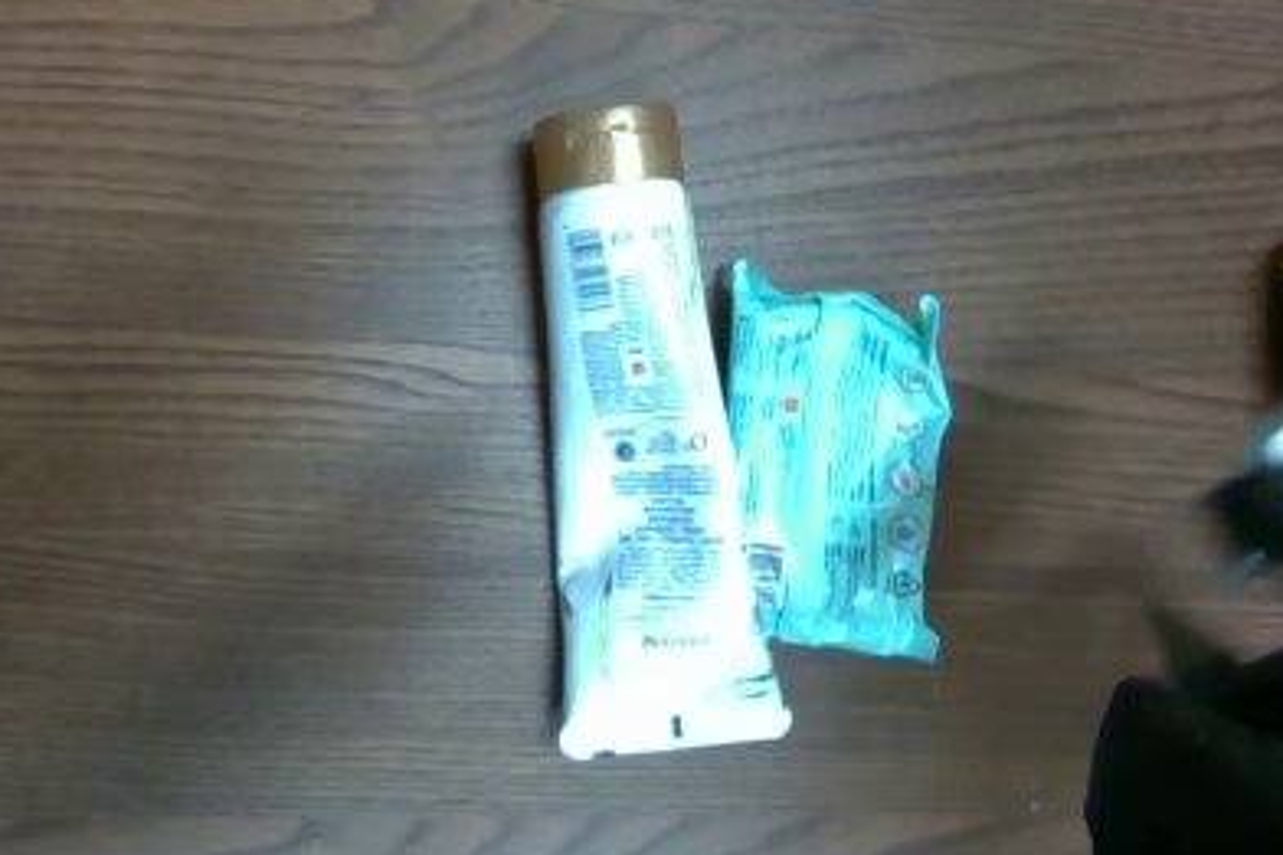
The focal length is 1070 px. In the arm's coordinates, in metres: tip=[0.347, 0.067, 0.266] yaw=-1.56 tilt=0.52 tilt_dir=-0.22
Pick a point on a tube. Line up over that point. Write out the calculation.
Tube: at (643, 470)
Where the gripper would land: (407, 498)
Offset right in the image ≈ 0.074 m
Offset up in the image ≈ 0.011 m
Image right, in the arm's axes = (cos(yaw), sin(yaw)) = (cos(-1.56), sin(-1.56)) = (0.011, -1.000)
Image up, in the arm's axes = (-sin(yaw), cos(yaw)) = (1.000, 0.011)
Move = offset right × image right + offset up × image up = 0.074 × (0.011, -1.000) + 0.011 × (1.000, 0.011) = (0.012, -0.074) m
Goal = tip + move = (0.347, 0.067) + (0.012, -0.074) = (0.359, -0.007) m
Length of the move = √(0.012² + (-0.074)²) = 0.075 m
Lined up to begin with (within 0.02 m)? 0.075 ≥ 0.02, so no
